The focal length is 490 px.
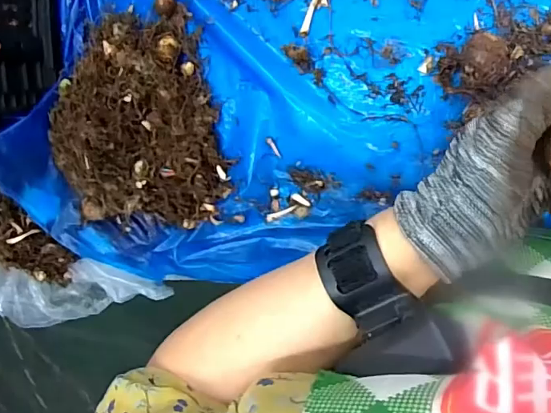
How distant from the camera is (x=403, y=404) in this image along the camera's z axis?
19.1cm

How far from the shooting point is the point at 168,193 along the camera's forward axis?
0.496 meters

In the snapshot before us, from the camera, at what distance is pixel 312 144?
0.463 meters

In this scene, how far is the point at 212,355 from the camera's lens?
276 mm

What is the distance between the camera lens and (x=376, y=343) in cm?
24.9

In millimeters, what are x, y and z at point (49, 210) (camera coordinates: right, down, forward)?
(-261, 10, 511)

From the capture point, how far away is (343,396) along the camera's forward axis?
0.679 ft

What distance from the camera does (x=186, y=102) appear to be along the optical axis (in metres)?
0.475

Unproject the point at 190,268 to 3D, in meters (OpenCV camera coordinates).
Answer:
(-0.089, 0.062, 0.491)

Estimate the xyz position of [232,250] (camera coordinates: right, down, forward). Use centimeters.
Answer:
(-4.4, 4.3, 49.1)

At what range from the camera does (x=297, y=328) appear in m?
0.262

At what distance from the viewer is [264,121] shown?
0.475 meters
